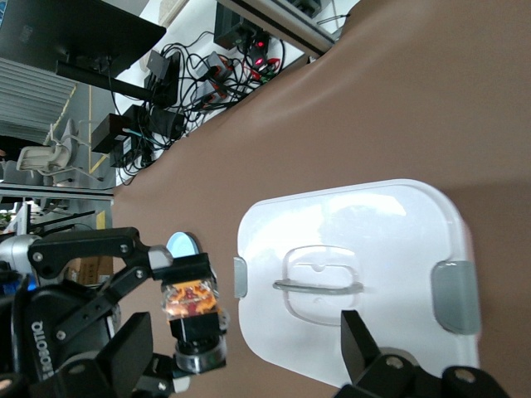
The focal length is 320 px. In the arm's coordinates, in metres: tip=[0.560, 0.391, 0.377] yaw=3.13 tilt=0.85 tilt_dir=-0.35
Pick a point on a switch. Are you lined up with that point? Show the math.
Switch: pixel (192, 303)
Going straight down, the gripper lands at: (421, 278)
Gap right in the image ≈ -0.084 m
Gap up in the image ≈ -0.005 m
Image right, in the arm's axes = (cos(yaw), sin(yaw)) = (cos(3.13), sin(3.13)) = (-1.000, 0.012)
Image up, in the arm's axes = (-sin(yaw), cos(yaw)) = (-0.012, -1.000)
Move = gap right × image right + gap up × image up = -0.084 × (-1.000, 0.012) + (-0.005) × (-0.012, -1.000) = (0.084, 0.004) m
Goal = tip + move = (0.560, 0.391) + (0.084, 0.004) = (0.644, 0.395) m
Length of the move = √(0.084² + 0.004²) = 0.084 m
Lined up (within 0.02 m)? 0.084 ≥ 0.02, so no
